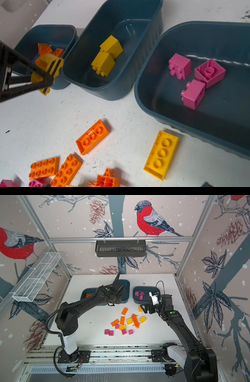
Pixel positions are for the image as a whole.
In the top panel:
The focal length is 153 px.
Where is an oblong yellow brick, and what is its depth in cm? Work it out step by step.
Pixel: (160, 154)
Opposite edges: (151, 151), (172, 159)
Size in the image = √((172 - 151)² + (159 - 151)²) = 22 px
Physical size ≈ 3.3 cm
Depth = focal length · physical size / size in the image = 153 · 3.3 / 22 = 22.9 cm
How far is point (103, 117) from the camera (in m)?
0.316
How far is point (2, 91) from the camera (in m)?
0.182
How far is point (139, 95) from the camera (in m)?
0.234
